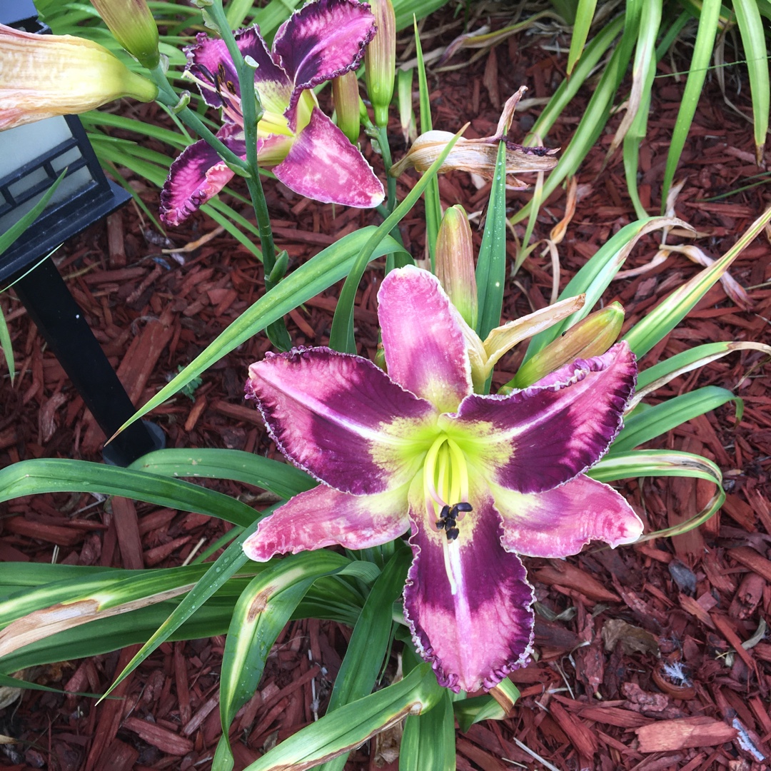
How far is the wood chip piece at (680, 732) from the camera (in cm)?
45.6
